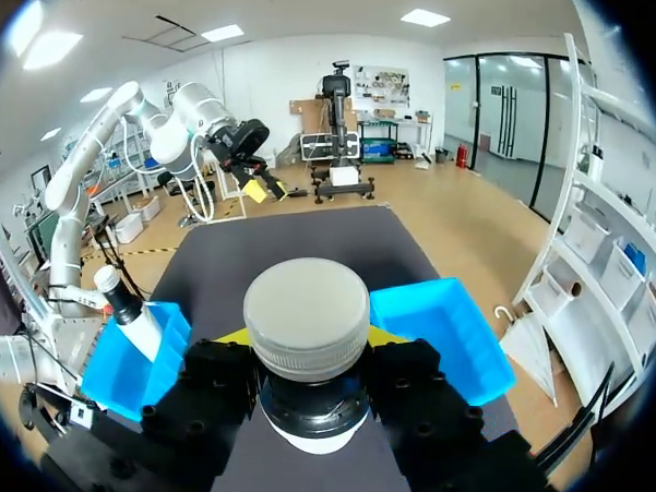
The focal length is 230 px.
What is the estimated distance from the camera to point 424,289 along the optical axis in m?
0.364

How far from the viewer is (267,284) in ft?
0.266

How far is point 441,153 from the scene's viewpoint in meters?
4.017

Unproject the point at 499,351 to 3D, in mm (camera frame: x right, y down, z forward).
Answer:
(246, 153, 237)

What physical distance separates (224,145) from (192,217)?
2.476m

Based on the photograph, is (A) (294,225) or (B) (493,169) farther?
(B) (493,169)

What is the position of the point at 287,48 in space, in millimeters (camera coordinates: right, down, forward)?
(-731, -3708, 3096)

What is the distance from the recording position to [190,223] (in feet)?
7.676

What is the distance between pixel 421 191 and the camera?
281.3 cm

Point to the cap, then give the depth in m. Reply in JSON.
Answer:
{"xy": [308, 318], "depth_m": 0.071}

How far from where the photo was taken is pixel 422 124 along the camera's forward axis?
417.0 cm

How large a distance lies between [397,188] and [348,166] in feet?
2.470

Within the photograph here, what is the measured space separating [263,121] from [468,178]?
387.1cm

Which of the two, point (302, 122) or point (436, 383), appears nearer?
point (436, 383)

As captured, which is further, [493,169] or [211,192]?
[493,169]

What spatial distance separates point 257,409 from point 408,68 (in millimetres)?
5450

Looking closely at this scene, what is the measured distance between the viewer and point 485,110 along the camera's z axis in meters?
3.065

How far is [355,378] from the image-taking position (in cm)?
8.5
